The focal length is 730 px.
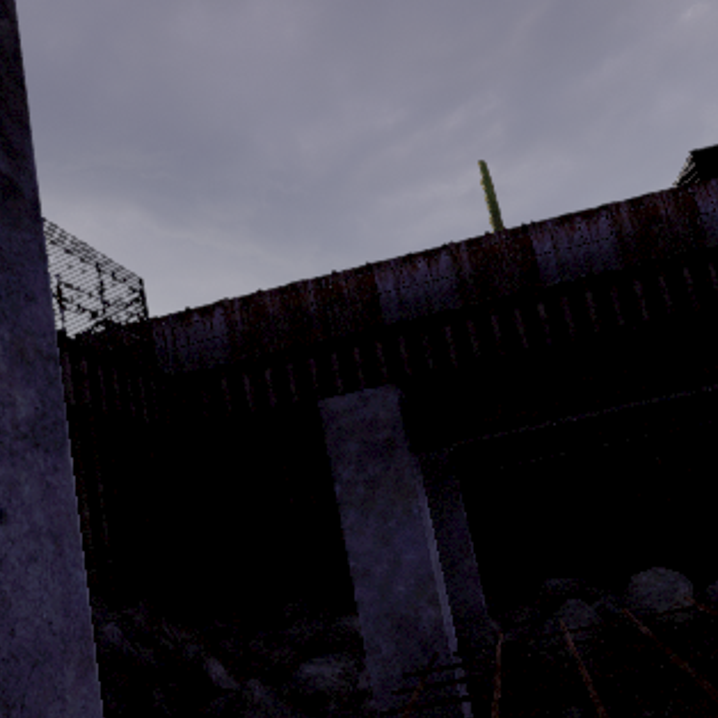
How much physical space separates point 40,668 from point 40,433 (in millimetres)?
322

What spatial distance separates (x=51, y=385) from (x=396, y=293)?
686 inches

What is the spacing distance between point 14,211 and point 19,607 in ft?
1.94

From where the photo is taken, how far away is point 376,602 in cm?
527

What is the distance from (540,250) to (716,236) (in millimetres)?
4132

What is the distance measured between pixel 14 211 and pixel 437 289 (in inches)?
681

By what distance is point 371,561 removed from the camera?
17.5 ft

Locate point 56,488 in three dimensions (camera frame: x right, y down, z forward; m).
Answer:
(-0.44, 0.19, 1.08)

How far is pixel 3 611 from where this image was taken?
3.00 ft

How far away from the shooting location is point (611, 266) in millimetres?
17449

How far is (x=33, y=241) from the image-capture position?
3.91ft

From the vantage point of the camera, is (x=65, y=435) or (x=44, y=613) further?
(x=65, y=435)

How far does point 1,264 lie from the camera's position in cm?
109

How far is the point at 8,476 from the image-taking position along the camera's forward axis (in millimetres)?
989

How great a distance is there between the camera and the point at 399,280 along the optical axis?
18.5m

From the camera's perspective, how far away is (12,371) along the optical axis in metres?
1.06

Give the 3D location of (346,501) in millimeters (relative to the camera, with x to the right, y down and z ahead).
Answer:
(-80, 1080, 5458)

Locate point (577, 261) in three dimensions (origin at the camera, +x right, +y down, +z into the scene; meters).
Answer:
(5.36, -2.34, 17.64)

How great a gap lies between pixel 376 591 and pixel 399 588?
0.17 m
